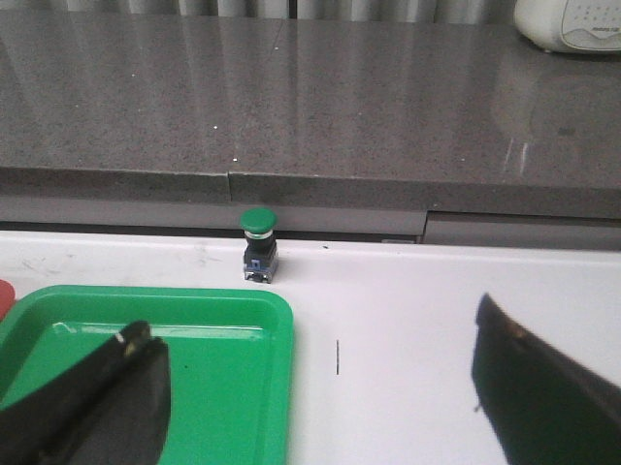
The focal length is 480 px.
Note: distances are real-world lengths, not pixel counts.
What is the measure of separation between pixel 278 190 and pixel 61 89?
1.297ft

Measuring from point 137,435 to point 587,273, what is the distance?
22.00 inches

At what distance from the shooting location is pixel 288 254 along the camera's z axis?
0.56 metres

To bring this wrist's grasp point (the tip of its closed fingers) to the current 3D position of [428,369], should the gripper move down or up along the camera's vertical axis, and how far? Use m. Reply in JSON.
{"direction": "down", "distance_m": 0.102}

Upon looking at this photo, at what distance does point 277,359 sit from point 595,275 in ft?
1.22

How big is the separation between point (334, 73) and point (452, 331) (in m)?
0.47

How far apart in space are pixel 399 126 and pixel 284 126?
0.488 feet

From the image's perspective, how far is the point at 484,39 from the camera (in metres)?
0.93

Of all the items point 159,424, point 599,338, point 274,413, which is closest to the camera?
point 159,424

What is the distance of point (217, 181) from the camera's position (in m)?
0.53

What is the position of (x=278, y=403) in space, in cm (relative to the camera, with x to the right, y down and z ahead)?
(-2.2, 14.3, 37.7)

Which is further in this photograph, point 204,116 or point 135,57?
point 135,57

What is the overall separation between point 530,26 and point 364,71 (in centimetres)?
33.3

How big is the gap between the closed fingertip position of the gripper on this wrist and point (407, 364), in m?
0.35

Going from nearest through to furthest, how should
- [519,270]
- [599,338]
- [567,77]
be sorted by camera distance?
1. [599,338]
2. [519,270]
3. [567,77]

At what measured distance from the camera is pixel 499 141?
590 millimetres

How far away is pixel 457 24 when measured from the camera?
1017 millimetres

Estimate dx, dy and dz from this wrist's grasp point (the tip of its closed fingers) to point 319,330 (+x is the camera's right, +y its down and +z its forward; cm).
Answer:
(0.9, 7.6, 35.2)

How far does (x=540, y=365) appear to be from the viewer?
0.285 feet

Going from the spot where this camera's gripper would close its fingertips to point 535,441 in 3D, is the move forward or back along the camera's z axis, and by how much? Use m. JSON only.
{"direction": "back", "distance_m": 0.028}

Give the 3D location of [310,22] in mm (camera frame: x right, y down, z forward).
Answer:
(5, -417, 1008)

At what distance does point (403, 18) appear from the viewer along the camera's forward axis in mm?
1041

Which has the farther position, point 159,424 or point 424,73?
point 424,73

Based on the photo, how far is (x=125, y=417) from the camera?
0.315 feet

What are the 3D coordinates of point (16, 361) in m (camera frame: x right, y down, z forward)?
(-0.253, 0.123, 0.421)

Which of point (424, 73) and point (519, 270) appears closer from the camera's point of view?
point (519, 270)

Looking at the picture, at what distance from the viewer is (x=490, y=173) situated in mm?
528
